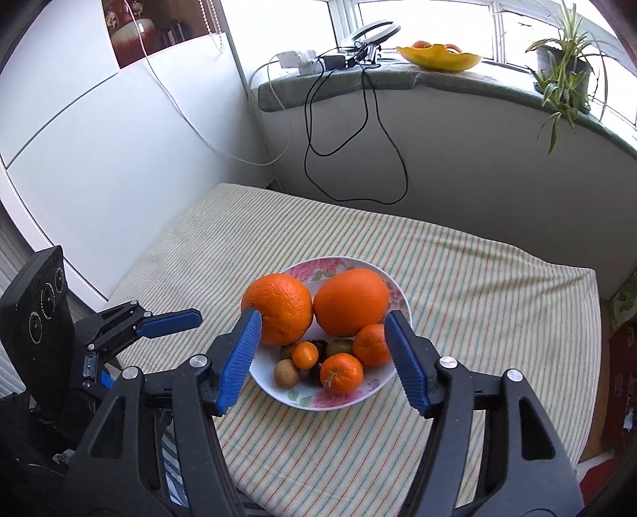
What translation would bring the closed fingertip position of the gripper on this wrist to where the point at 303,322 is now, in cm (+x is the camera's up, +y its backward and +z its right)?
(-2.7, -9.3, -1.6)

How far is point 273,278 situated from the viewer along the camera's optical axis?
0.753ft

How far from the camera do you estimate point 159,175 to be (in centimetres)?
44.4

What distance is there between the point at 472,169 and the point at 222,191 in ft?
1.820

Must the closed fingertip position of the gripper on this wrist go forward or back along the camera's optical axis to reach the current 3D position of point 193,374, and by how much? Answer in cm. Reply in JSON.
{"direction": "back", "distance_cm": 6.4}

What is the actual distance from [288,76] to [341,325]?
1.921 feet

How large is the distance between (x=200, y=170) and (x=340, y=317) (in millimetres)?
520

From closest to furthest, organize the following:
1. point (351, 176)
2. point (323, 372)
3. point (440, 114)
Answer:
point (323, 372) < point (440, 114) < point (351, 176)

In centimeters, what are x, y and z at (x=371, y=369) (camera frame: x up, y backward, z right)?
(-10.6, -20.6, 4.8)

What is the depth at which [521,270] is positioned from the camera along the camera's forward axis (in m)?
0.241

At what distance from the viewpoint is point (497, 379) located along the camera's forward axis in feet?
0.205

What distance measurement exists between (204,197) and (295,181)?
10.77 inches

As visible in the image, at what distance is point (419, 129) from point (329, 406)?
1.564 ft

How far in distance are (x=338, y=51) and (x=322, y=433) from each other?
76.5 centimetres

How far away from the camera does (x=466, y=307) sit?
0.244 metres

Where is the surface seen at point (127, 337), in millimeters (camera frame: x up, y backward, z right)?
(-67, -145, -157)

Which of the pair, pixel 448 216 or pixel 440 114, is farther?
pixel 448 216

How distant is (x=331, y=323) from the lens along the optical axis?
219 millimetres

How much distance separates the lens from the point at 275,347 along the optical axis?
9.91 inches

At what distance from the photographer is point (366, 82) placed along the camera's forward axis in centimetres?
38.4

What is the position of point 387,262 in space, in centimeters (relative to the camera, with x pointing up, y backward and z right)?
(-1.0, -30.8, 8.8)

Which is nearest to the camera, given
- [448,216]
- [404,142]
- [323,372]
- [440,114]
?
[323,372]

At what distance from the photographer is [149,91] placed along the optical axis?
1.115 feet

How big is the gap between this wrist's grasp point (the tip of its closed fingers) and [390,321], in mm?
39

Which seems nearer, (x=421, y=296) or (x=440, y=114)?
(x=421, y=296)

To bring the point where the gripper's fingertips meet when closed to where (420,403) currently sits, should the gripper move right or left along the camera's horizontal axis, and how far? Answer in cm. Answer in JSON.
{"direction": "right", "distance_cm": 3.1}
